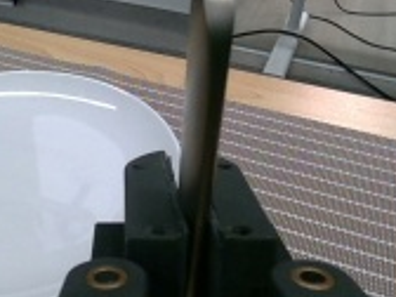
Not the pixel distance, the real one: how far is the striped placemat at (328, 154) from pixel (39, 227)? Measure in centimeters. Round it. 19 cm
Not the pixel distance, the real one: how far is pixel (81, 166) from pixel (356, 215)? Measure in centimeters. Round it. 16 cm
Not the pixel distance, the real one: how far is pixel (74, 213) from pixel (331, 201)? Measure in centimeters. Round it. 15 cm
